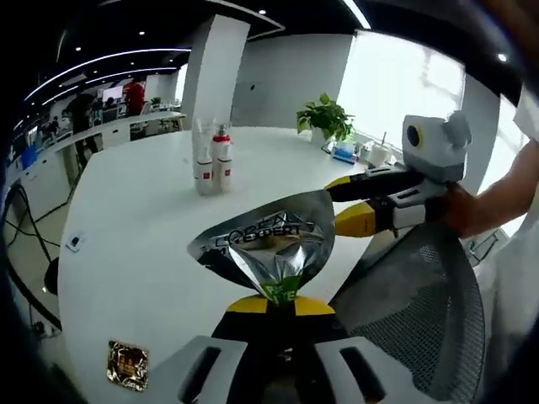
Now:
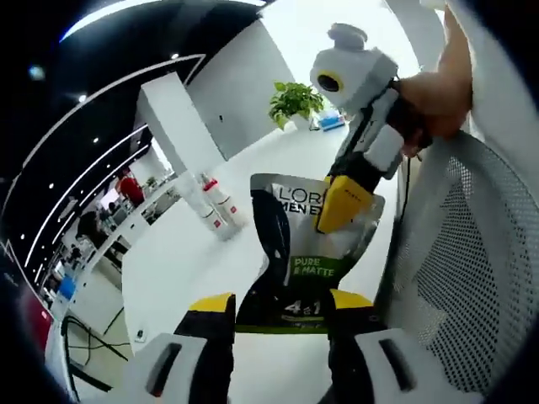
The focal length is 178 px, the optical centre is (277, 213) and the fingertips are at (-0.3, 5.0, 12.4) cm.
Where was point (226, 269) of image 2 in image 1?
[187, 225]
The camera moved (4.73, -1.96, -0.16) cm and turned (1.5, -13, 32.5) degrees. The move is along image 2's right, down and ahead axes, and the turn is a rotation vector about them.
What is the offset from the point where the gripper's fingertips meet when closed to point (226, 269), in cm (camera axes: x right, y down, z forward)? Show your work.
Match in image 1: (187, 225)
Lens distortion: small
Corrected for the turn = (187, 225) rotated by (-1.5, 13, -32.5) degrees = (251, 261)
Shift in x = 251 - 226 = 25 px
Pixels from centre = 251 - 277 = -26 px
Depth = (focal length * move right - pixels from centre * move ahead) / shift = (178 * 4.73 - (-26) * (-0.16)) / 25 = (841.94 - 4.16) / 25 = 837.78 / 25 = 33.5 cm
Right of the camera ~ -10.1 cm
Down from the camera ~ 11.3 cm
Offset = (right, down, depth) - fingertips = (-10.1, 11.3, 33.5) - (-0.3, 5.0, 12.4) = (-9.8, 6.3, 21.1) cm
Would the fingertips close on that exact spot? no
